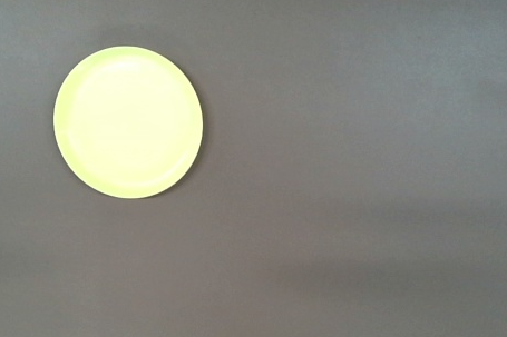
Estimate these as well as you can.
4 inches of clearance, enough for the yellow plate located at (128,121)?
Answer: no
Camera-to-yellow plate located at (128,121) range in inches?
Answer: 21.4 inches
